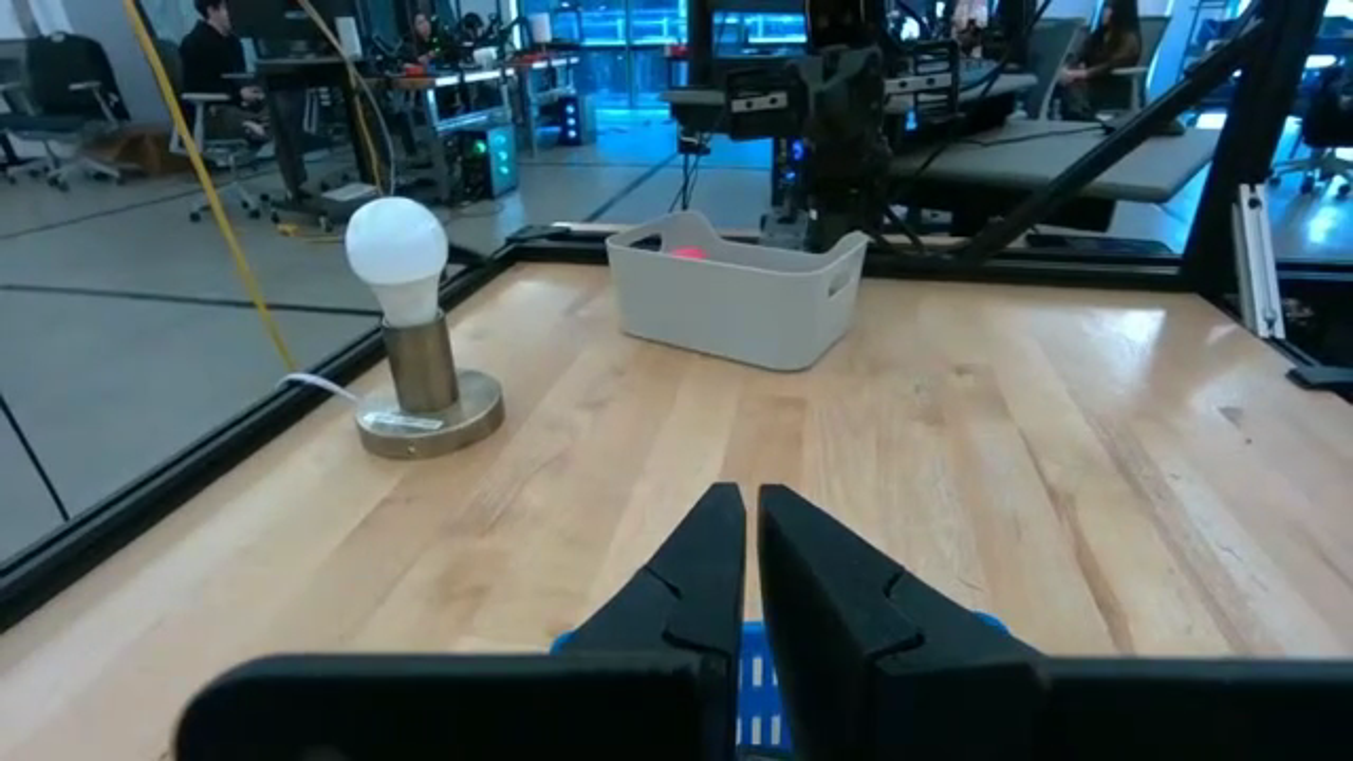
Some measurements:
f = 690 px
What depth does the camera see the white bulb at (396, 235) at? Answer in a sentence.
It's roughly 402 mm from the lens.
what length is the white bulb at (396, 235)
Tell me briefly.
Best guess, 78 mm.
